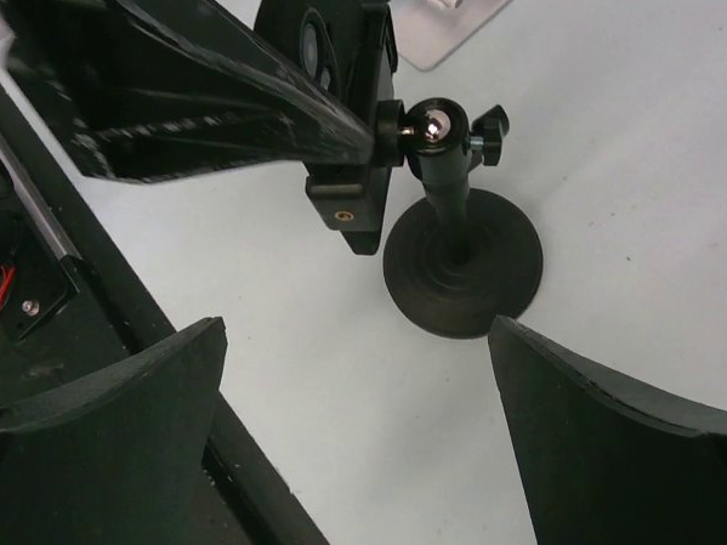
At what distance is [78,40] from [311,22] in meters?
0.071

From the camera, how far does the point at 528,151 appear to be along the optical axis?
36.2 centimetres

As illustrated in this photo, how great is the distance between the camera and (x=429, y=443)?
31.8 cm

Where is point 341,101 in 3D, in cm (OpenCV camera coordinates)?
(-0.8, -6.4, 17.8)

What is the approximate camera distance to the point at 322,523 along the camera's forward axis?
0.319 metres

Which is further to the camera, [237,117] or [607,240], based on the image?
[607,240]

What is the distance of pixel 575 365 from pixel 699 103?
345 millimetres

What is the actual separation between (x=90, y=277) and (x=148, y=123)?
349 millimetres

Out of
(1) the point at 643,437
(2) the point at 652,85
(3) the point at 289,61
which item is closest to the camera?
(1) the point at 643,437

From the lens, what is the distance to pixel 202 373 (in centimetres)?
12.8

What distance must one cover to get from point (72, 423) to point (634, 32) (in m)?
0.449

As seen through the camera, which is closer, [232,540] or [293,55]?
[293,55]

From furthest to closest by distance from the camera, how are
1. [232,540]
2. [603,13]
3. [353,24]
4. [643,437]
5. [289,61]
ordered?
[603,13]
[232,540]
[353,24]
[289,61]
[643,437]

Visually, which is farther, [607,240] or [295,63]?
[607,240]

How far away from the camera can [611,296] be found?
31.9 cm

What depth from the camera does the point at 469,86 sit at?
0.390 meters

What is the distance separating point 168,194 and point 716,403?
44.3 cm

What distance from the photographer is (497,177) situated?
14.24 inches

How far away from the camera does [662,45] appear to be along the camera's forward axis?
0.364 metres

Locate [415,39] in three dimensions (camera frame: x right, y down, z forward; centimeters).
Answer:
(4.5, -20.3, 41.3)

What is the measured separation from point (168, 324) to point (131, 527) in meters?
0.325

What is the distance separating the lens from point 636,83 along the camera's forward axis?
0.359 m

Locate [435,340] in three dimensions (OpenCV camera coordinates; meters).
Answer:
(0.051, 0.048, 0.337)
